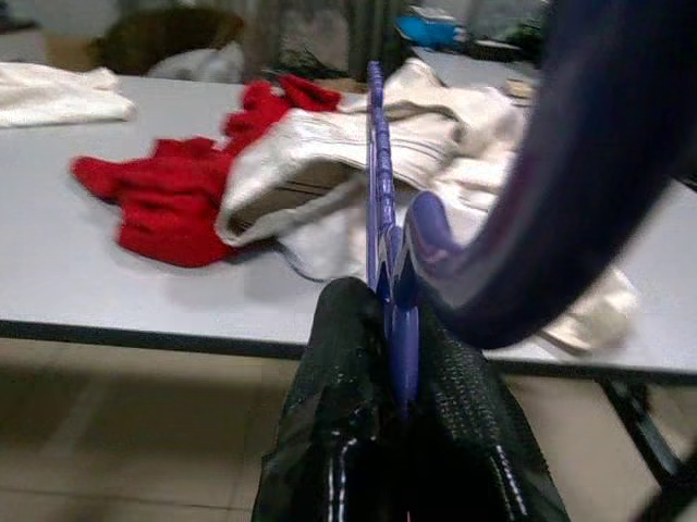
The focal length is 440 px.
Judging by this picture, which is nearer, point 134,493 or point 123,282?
point 123,282

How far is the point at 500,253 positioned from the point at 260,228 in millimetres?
281

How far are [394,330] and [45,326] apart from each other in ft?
1.030

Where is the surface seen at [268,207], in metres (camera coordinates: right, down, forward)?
(-0.056, -0.035, 0.315)

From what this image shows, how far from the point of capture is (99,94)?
703 mm

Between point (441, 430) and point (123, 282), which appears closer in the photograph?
point (441, 430)

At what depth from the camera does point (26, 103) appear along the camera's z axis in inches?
25.74

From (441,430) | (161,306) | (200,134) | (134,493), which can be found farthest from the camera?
(134,493)

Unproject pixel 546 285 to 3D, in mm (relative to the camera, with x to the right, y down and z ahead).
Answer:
(24, 3, 53)

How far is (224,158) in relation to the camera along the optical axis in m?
0.408

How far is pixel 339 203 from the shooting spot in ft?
1.069

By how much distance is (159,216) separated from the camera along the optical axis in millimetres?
352

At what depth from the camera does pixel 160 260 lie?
352 millimetres

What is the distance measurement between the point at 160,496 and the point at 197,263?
793 mm

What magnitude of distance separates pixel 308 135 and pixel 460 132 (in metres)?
0.147

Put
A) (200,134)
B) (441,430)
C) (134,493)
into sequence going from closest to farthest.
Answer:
(441,430) → (200,134) → (134,493)

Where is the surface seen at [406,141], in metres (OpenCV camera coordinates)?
(0.047, -0.091, 0.351)

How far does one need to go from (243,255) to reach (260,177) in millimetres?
82

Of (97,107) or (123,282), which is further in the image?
(97,107)

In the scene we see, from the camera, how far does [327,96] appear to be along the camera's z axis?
481mm

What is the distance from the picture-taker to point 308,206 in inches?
12.58

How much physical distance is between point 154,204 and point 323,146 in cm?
15.6

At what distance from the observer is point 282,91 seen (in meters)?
0.487
